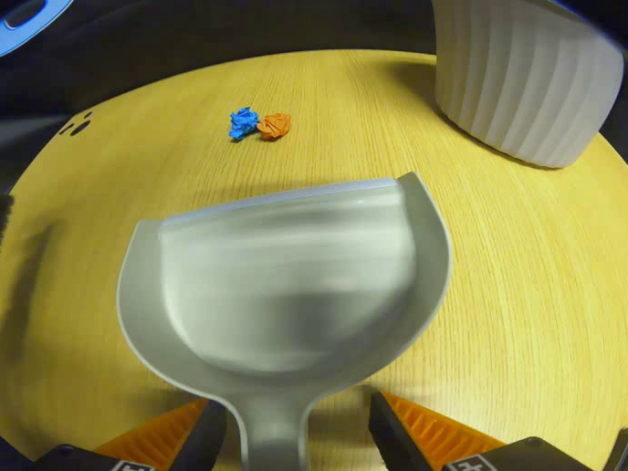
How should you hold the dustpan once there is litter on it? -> Keep it level or tilted slightly back so the litter doesn't slide off the front edge.
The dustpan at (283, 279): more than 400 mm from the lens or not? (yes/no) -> no
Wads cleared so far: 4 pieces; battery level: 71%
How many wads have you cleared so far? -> You have cleared 4 pieces so far.
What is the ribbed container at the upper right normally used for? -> It looks like a bin, which is normally used for holding trash.
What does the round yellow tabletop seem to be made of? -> It seems to be made of wood or a wood-grain laminate.
